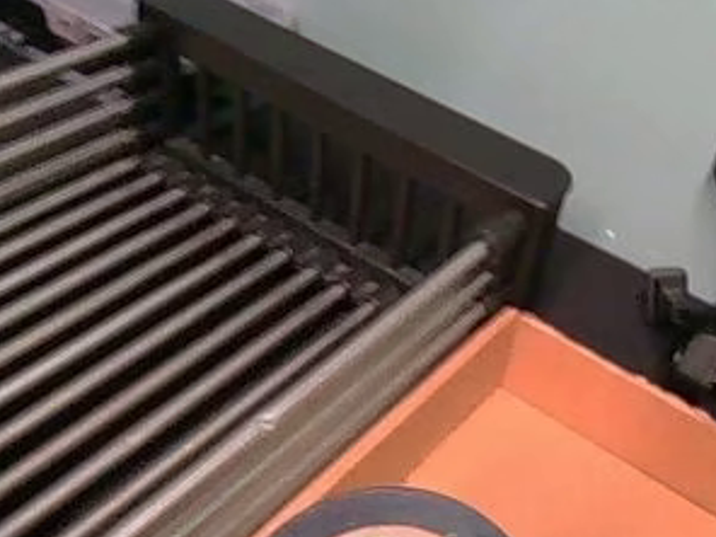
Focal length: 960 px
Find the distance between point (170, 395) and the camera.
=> 363 mm.
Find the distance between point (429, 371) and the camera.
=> 338 mm.
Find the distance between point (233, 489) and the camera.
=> 259 mm.
